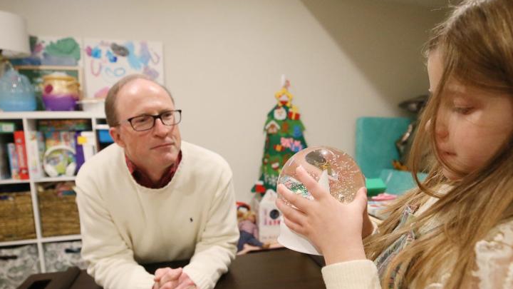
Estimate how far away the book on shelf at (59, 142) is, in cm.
229.9
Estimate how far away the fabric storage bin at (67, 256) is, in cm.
235.9
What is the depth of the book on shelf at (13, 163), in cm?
225.0
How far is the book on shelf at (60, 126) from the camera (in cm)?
232.2
